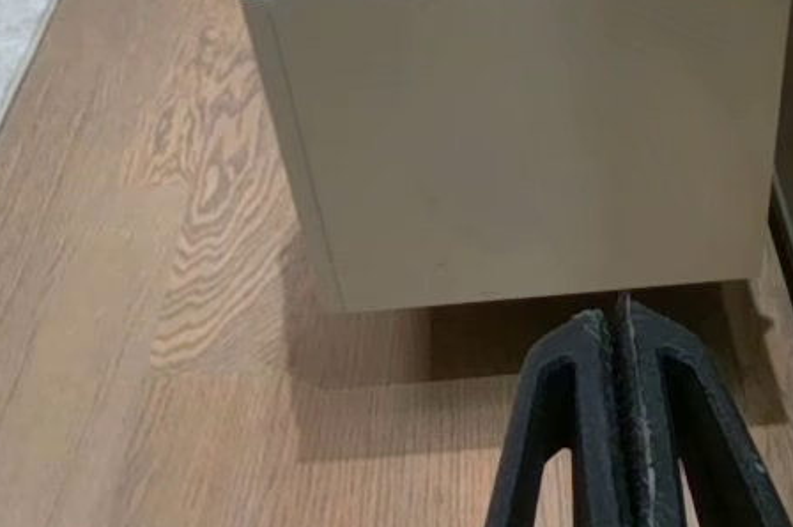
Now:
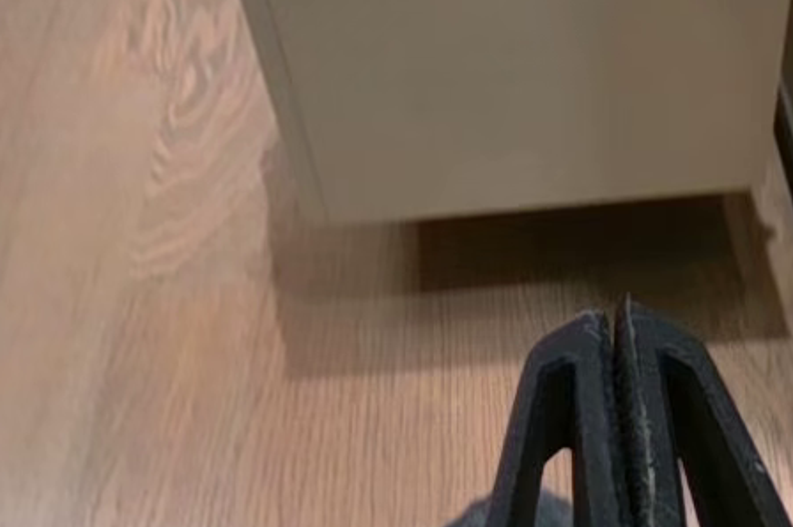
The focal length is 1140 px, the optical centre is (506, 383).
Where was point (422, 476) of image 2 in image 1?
out of view
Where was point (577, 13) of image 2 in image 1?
[581, 113]
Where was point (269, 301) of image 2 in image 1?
[285, 387]
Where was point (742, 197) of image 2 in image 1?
[740, 288]
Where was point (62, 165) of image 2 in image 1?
[89, 259]
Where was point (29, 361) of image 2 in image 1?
[51, 444]
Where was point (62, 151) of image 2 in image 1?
[89, 246]
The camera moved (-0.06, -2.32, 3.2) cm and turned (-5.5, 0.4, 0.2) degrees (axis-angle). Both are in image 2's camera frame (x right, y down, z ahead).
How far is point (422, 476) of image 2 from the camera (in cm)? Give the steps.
Same point in image 1: out of view, so can't triangulate
Estimated depth: about 90.4 cm
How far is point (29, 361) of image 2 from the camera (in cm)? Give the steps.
Same point in image 1: (51, 444)
Lens distortion: small
With the camera's turn undone = (51, 444) rotated by (5.5, -0.4, -0.2) degrees = (42, 336)
Shift in y = 336 - 361 = -25 px
Pixels from centre = 336 - 383 = -47 px
Depth = (focal length * move down - pixels from centre * move ahead) / shift = (1140 * (-2.32) - (-47) * 3.2) / (-25) = (-2644.8 - (-150.4)) / (-25) = -2494.4 / (-25) = 99.8 cm
